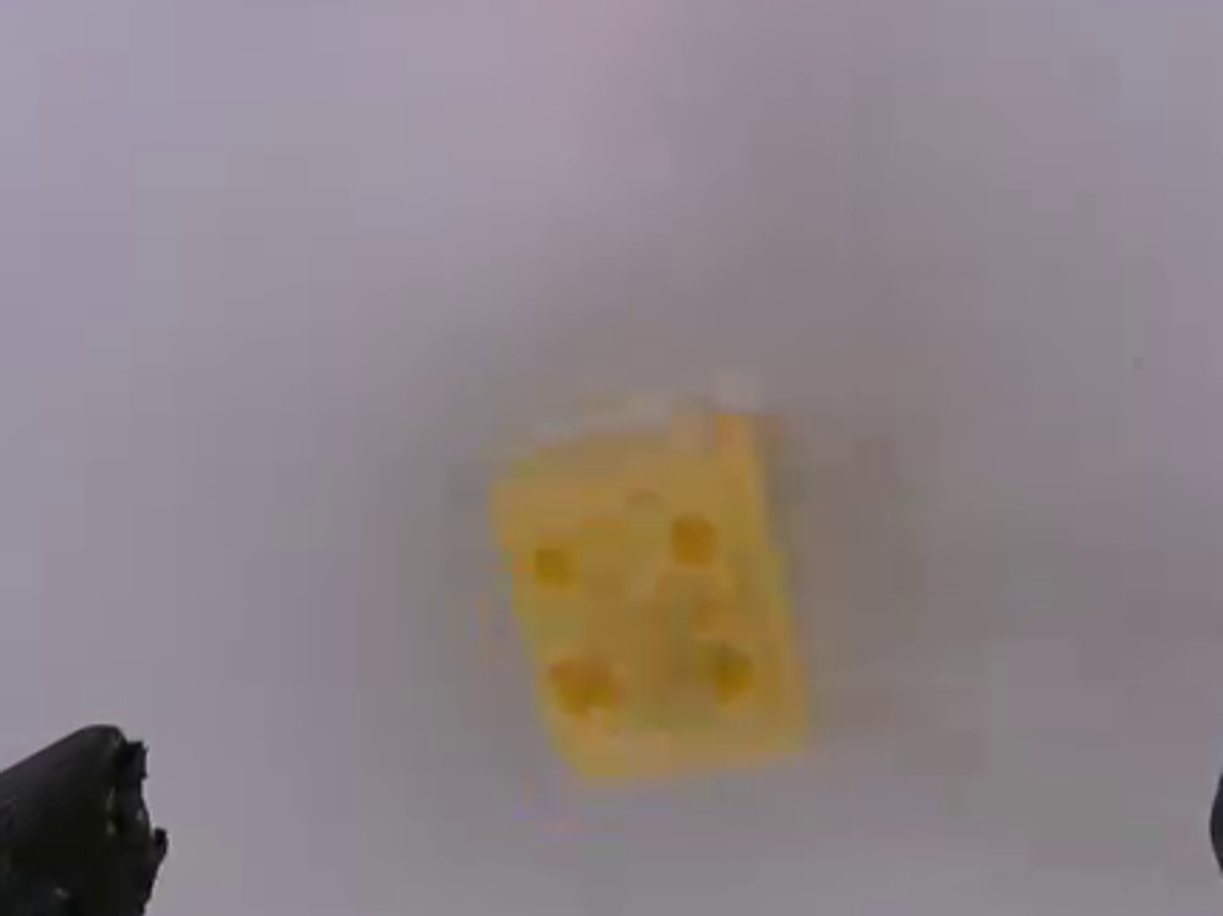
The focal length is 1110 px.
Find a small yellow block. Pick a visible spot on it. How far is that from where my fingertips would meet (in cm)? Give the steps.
Where the fingertips would meet: at (682, 787), depth ~ 9.5 cm
Small yellow block: at (646, 596), depth ~ 13.0 cm
Ahead = object depth - fingertip depth = 13.0 - 9.5 = 3.5 cm
Right of the fingertips ~ -0.4 cm
Down from the fingertips ~ -1.0 cm
Total distance = sqrt(ahead**2 + right**2 + down**2) = sqrt(3.5**2 + (-0.4)**2 + (-1.0)**2) = 3.7 cm
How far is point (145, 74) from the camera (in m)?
0.140
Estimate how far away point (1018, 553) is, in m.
0.145
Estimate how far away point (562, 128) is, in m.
0.137
